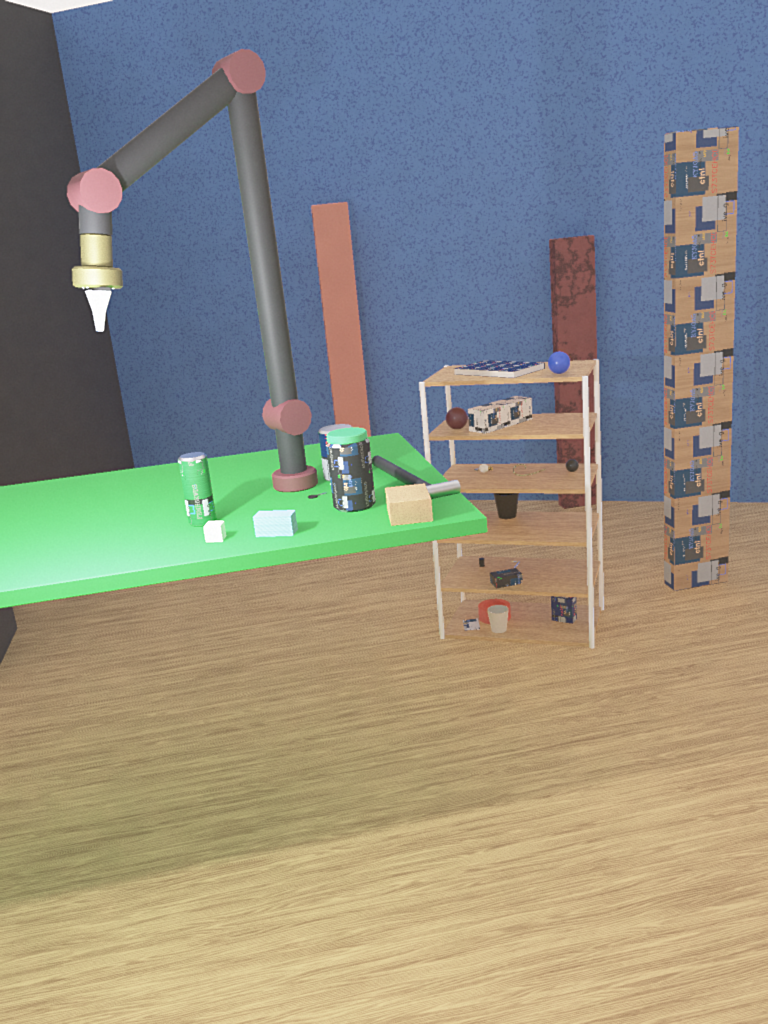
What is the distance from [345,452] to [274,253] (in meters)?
0.42

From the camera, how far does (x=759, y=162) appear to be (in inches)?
145.77

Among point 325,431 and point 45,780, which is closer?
point 325,431

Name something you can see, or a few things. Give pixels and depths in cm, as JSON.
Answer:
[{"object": "jar", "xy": [350, 469], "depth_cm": 167.5}, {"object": "box", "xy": [409, 504], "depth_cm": 159.8}]

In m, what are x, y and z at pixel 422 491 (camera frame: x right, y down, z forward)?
(0.070, -0.037, 1.642)

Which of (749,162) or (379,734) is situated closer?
(379,734)

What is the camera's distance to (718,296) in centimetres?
300.2

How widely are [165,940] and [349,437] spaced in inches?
44.00

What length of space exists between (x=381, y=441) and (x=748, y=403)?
2.42 meters

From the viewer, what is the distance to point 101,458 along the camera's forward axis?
16.017ft

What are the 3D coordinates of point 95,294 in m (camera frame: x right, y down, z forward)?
(-0.507, -0.382, 1.594)

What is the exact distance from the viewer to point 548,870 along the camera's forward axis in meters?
1.97

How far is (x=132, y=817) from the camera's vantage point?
90.34 inches

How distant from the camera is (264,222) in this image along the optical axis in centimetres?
172.8

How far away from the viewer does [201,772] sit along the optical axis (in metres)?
2.46

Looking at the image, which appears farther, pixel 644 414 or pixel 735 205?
pixel 644 414

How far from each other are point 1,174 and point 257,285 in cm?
303.9

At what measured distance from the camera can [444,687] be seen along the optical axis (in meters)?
2.78
